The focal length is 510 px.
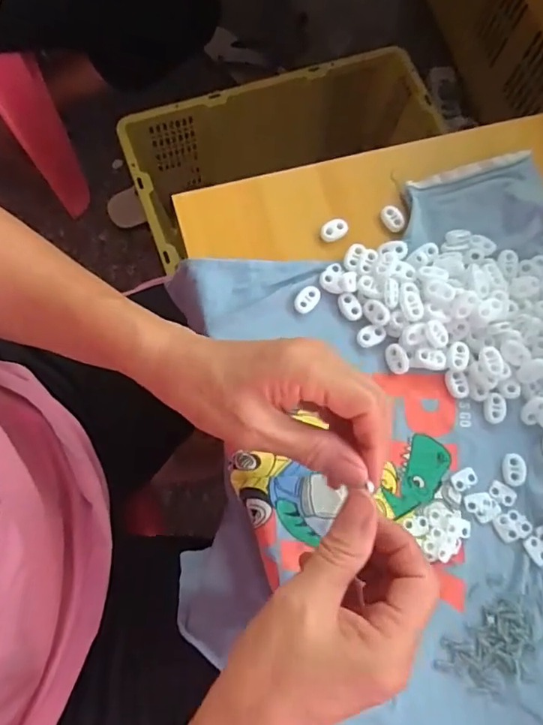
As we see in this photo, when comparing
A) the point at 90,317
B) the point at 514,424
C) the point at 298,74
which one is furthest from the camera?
the point at 298,74

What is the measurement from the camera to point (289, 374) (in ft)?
0.847

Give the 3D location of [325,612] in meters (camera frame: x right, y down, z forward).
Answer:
(0.025, 0.114, 0.235)

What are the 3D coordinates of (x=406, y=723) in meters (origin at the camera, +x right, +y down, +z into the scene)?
(0.085, 0.227, 0.322)

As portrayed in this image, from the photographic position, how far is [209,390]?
267 millimetres

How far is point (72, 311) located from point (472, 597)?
317mm

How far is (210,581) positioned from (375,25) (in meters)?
1.563

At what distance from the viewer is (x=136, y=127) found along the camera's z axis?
2.494 feet

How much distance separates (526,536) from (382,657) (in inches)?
7.18

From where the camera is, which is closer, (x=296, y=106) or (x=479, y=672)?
(x=479, y=672)

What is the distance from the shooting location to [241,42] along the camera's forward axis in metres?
1.048

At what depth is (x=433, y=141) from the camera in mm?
429

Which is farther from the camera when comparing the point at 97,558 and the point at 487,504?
the point at 97,558

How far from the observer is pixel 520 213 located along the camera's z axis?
1.333 ft

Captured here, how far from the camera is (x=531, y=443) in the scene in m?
0.368

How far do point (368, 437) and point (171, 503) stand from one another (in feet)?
2.187

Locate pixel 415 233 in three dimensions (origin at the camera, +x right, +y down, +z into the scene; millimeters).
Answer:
(112, -100, 398)

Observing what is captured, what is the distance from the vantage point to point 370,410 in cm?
25.3

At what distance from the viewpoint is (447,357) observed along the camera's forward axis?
0.375 m

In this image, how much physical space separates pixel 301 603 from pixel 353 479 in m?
0.064

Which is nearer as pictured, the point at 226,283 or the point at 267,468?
the point at 267,468

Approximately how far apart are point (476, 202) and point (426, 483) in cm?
22.8

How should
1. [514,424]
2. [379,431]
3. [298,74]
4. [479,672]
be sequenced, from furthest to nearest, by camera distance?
[298,74] → [514,424] → [479,672] → [379,431]
